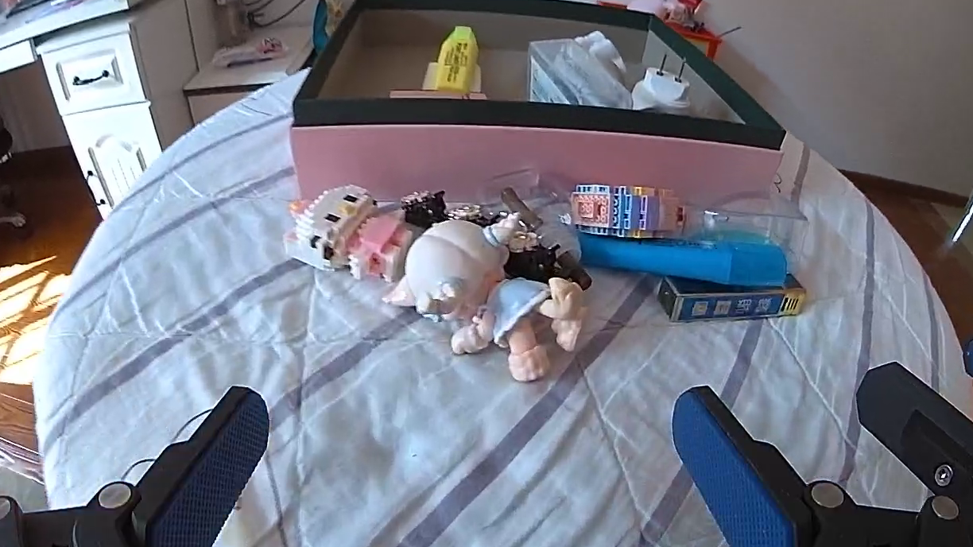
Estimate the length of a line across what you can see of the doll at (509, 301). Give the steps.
Real span ≈ 7.3 cm
Edge pixels: (421, 236), (573, 349)
Apparent span = √((573 - 421)² + (349 - 236)²) = 189 px
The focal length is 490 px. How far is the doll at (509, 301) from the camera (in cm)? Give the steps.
Depth = focal length · real span / apparent span = 490 · 7.3 / 189 = 18.9 cm
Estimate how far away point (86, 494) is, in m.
0.12
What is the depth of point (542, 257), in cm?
20.4
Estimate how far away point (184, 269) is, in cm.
20.7
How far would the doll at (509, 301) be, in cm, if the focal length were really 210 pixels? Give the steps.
Depth = focal length · real span / apparent span = 210 · 7.3 / 189 = 8.1 cm
